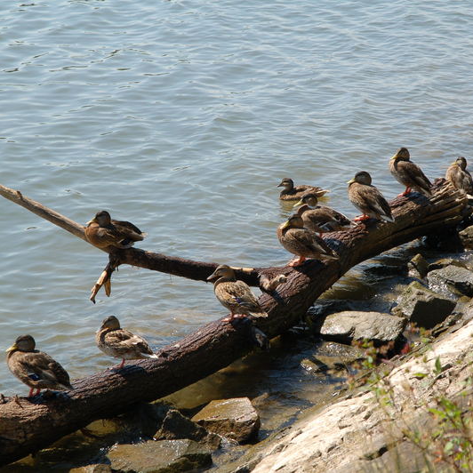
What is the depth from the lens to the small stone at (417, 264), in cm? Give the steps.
Edge pixels: (418, 253), (418, 278)
Actual size across the line of sight ≈ 36.6 cm
Size in pixels = 278 − 253 = 25 px
Focal length ≈ 1460 px
Depth = focal length × actual size / size in pixels = 1460 × 36.6 / 25 = 2137.4 cm
